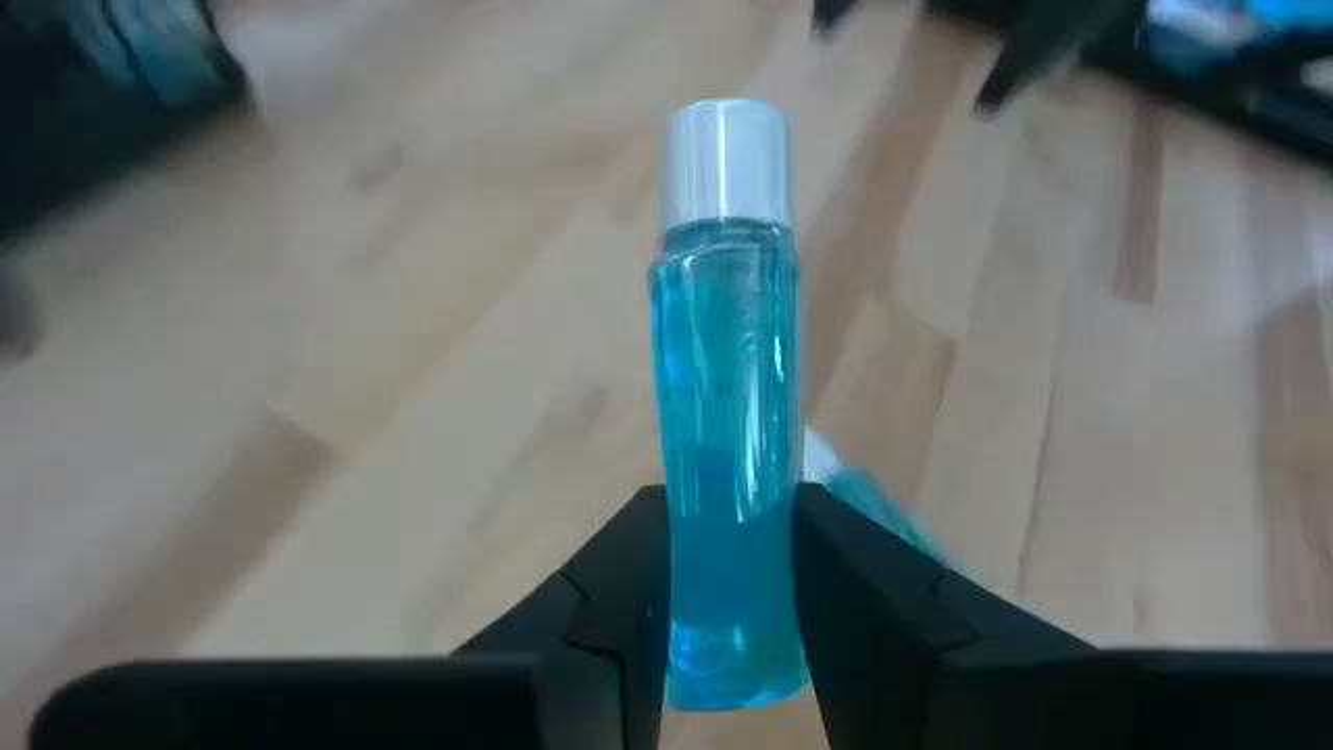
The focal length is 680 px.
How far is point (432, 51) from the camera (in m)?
0.34
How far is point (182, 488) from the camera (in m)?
0.20
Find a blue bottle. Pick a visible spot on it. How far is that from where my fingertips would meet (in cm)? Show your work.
Where the fingertips would meet: at (733, 499), depth ≈ 11.0 cm
Blue bottle: at (723, 294), depth ≈ 10.2 cm
Ahead = object depth − fingertip depth = 10.2 − 11.0 = -0.8 cm
Right of the fingertips ≈ -0.2 cm
Down from the fingertips ≈ -3.2 cm
Total distance = √(ahead² + right² + down²) = √((-0.8)² + (-0.2)² + (-3.2)²) = 3.3 cm
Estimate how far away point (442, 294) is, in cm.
26.1
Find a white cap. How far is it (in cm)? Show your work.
Location: (723, 167)
Opposite edges: (661, 164), (788, 164)
Size in pixels = 788 − 661 = 127 px
Actual size ≈ 2.1 cm
Depth = focal length × actual size / size in pixels = 680 × 2.1 / 127 = 11.2 cm
